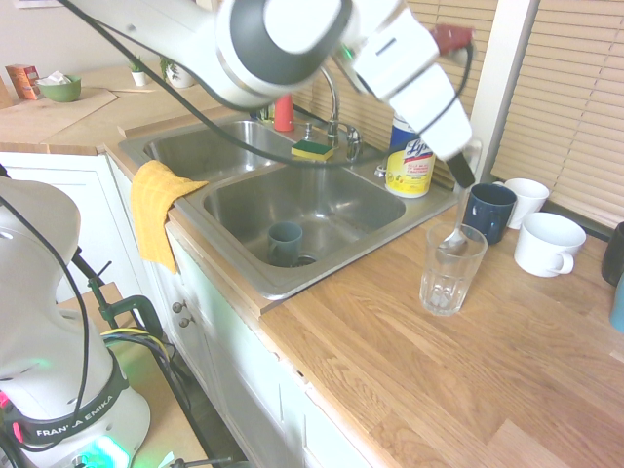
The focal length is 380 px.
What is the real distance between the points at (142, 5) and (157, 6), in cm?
1.3
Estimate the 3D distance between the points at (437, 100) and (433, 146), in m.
0.04
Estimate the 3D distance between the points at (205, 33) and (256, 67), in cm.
10.2
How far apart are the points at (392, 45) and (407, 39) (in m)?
0.01
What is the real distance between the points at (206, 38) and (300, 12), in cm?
11.4
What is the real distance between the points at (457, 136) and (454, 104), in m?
0.03
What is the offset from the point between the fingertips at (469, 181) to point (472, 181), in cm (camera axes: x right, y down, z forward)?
0.0, 0.1, -0.8
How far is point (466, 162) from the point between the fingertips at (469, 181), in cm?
3.5
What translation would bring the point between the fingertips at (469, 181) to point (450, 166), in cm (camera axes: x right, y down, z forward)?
-3.1, -1.4, -2.5
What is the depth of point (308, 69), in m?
0.31
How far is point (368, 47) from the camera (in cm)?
34.8
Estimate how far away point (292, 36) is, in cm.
28.9
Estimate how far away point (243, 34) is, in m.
0.29
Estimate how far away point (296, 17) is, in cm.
28.8
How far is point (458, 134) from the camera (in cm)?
33.1
